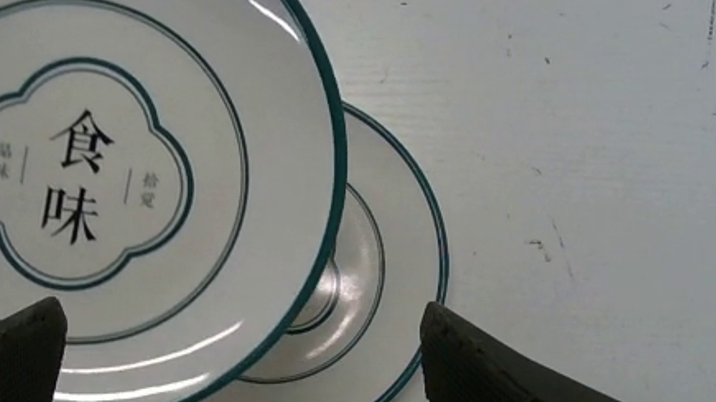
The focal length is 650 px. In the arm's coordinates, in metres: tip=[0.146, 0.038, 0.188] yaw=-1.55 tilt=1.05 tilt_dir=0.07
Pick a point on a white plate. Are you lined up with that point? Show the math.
White plate: pixel (349, 351)
Spot straight below the gripper: (263, 327)
Gap right in the picture ≈ 0.032 m
Gap up in the picture ≈ -0.008 m
Picture right, in the arm's axes = (cos(yaw), sin(yaw)) = (cos(-1.55), sin(-1.55)) = (0.021, -1.000)
Picture up, in the arm's axes = (-sin(yaw), cos(yaw)) = (1.000, 0.021)
Move = gap right × picture right + gap up × picture up = 0.032 × (0.021, -1.000) + (-0.008) × (1.000, 0.021) = (-0.007, -0.032) m
Target = tip + move = (0.146, 0.038) + (-0.007, -0.032) = (0.139, 0.006) m
Length of the move = √((-0.007)² + (-0.032)²) = 0.033 m
Lined up (within 0.02 m)? 0.033 ≥ 0.02, so no
